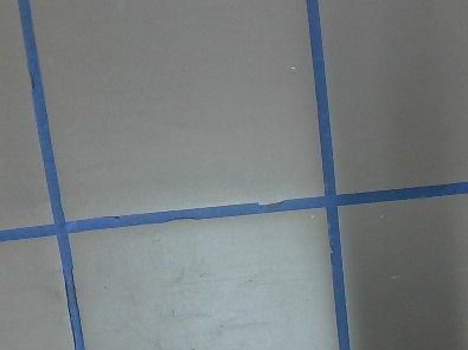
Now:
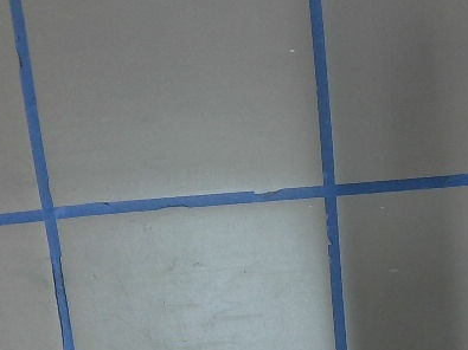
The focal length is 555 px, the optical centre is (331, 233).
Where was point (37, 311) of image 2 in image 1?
[50, 323]
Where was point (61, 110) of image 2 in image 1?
[72, 128]
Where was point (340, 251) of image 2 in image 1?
[342, 259]
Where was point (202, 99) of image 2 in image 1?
[207, 116]
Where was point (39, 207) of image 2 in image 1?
[51, 222]
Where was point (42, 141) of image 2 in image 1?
[54, 158]
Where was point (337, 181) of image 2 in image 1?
[338, 192]
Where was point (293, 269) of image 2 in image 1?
[297, 277]
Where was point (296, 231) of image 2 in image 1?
[300, 240]
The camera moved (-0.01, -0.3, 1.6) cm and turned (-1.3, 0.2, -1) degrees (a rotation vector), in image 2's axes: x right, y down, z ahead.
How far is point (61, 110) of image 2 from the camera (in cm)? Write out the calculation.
Match in image 1: (72, 128)
Lens distortion: small
Without the rotation = (72, 128) rotated by (1.3, -0.2, 1) degrees = (70, 110)
Parallax in x = 70 − 61 = 9 px, too small to triangulate
Depth ≈ 45.5 cm
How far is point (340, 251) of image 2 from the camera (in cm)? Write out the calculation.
Match in image 1: (342, 259)
Lens distortion: small
Without the rotation = (342, 259) rotated by (1.3, -0.2, 1) degrees = (340, 247)
Parallax in y = 247 − 251 = -4 px, too small to triangulate
Depth ≈ 47.7 cm
